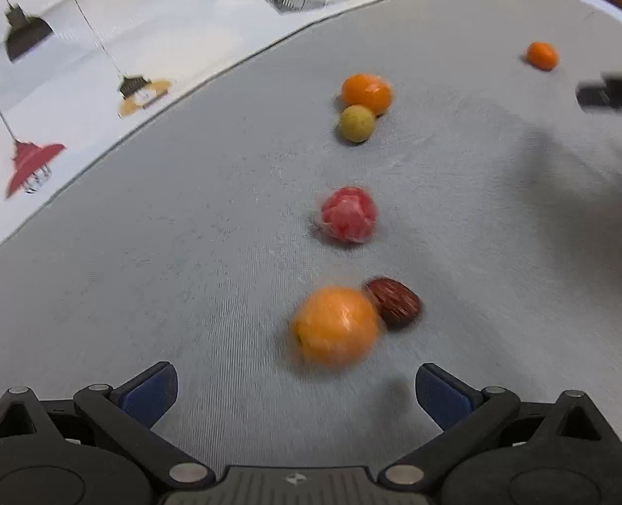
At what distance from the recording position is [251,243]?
20.8cm

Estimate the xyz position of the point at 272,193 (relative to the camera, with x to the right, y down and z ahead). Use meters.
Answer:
(-0.024, -0.037, 0.229)

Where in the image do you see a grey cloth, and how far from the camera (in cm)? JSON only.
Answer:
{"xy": [483, 223], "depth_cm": 19.5}

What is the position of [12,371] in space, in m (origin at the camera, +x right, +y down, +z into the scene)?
(-0.197, 0.075, 0.173)

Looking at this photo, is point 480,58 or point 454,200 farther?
point 480,58

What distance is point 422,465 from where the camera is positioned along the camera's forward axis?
60 millimetres

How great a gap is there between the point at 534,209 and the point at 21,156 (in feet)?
1.471

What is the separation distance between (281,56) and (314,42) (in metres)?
0.043

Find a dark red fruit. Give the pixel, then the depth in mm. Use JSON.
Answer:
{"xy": [395, 302], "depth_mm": 163}

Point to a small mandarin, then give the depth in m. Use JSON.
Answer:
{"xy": [542, 56], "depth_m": 0.301}

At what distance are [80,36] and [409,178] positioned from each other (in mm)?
379

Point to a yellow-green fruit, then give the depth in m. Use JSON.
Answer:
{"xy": [355, 122], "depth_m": 0.244}

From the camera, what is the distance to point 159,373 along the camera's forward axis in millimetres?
117

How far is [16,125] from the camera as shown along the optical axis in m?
0.281

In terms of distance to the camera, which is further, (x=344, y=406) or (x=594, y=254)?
(x=594, y=254)

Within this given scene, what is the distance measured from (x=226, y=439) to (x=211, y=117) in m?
0.247

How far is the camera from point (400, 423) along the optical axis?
0.144 m

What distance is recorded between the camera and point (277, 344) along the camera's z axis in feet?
0.565

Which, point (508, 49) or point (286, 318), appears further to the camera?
point (508, 49)

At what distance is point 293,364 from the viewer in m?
0.165

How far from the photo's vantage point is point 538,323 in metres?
0.157
